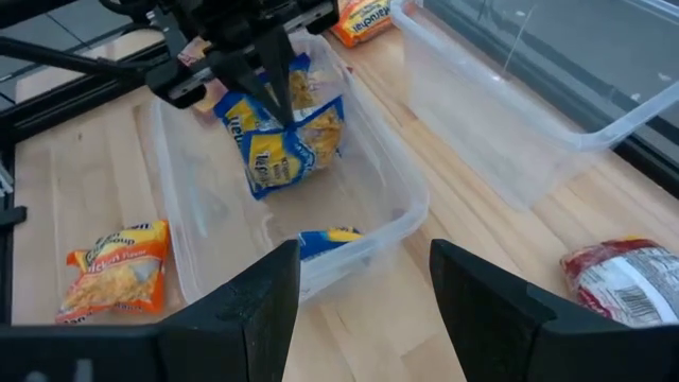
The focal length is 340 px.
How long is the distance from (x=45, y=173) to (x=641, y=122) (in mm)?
738

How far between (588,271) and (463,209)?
0.13 metres

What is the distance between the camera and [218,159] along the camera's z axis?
1.615 ft

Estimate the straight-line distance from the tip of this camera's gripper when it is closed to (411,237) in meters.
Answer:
0.29

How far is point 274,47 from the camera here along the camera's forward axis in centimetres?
29.7

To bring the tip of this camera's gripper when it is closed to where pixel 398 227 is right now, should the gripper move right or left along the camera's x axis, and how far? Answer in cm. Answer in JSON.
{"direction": "right", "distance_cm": 3.8}

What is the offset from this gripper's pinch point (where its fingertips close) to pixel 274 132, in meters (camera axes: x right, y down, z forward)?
(-0.070, -0.077, 0.218)

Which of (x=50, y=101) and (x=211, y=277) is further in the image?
(x=50, y=101)

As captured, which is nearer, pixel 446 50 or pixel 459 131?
pixel 446 50

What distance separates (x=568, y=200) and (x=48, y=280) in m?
0.63

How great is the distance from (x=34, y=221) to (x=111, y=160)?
129 millimetres

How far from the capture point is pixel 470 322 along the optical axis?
0.08m

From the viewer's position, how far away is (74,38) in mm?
765

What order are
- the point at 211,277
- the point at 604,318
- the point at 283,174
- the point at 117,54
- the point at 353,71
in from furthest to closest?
the point at 117,54 > the point at 353,71 > the point at 211,277 > the point at 283,174 > the point at 604,318

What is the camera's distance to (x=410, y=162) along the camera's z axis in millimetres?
285

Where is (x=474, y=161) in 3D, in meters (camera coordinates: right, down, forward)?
(0.168, -0.039, 0.420)

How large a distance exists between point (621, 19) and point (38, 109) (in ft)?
2.76

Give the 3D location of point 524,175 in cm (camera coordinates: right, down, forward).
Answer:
(18.6, -1.8, 34.1)

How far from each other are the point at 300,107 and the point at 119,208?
0.31 m

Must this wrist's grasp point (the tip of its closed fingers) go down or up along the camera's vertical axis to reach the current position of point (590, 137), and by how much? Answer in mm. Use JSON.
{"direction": "up", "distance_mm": 60}

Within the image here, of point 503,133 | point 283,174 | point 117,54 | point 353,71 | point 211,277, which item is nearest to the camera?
point 503,133

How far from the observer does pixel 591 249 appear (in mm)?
327

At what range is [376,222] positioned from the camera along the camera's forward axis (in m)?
0.41

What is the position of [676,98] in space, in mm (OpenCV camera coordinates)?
(266, -75, 269)

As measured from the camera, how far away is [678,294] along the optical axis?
0.30 metres

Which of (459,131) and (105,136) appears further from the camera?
(105,136)

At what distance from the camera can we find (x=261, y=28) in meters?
0.30
